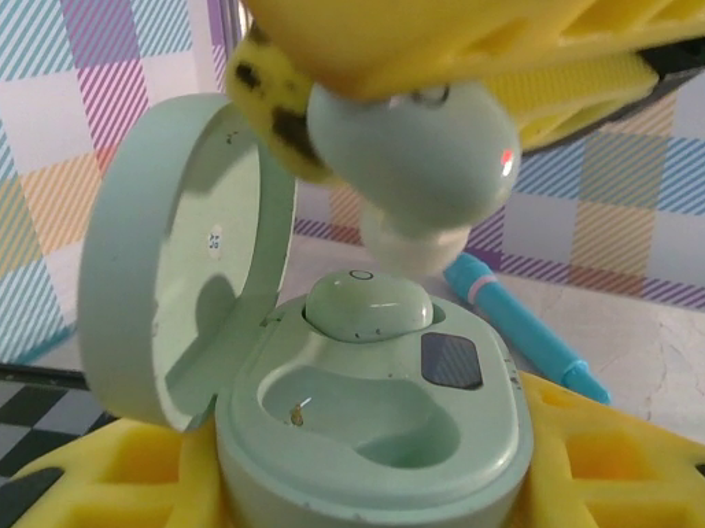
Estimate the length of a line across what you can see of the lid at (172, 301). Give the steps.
Actual span ≈ 3.7 cm
Endpoints: (144, 420), (223, 96)
Span in pixels = sqrt((223 - 144)^2 + (420 - 96)^2) = 333 px
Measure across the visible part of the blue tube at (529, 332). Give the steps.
Actual span ≈ 3.4 cm
Endpoints: (515, 348), (541, 321)
Span in pixels = sqrt((541 - 515)^2 + (348 - 321)^2) = 37 px
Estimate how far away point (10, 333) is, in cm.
52.7
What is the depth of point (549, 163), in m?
0.66
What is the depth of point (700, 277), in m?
0.63
